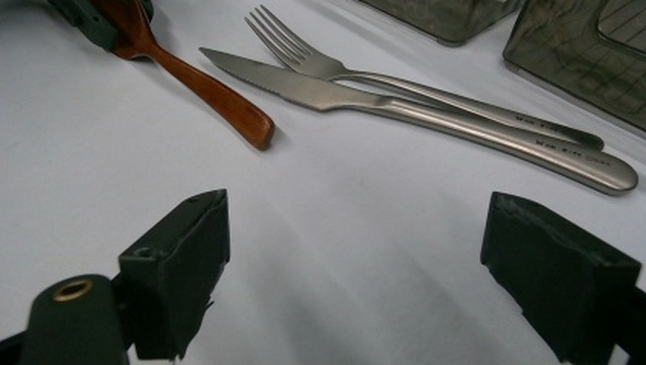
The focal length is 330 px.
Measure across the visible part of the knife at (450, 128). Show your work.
True size ≈ 22.1 cm
Opposite edges: (208, 58), (637, 182)
Size in pixels = √((637 - 208)² + (182 - 58)²) = 447 px
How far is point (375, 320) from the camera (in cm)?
11.1
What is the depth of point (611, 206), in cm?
13.0
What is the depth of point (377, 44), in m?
0.207
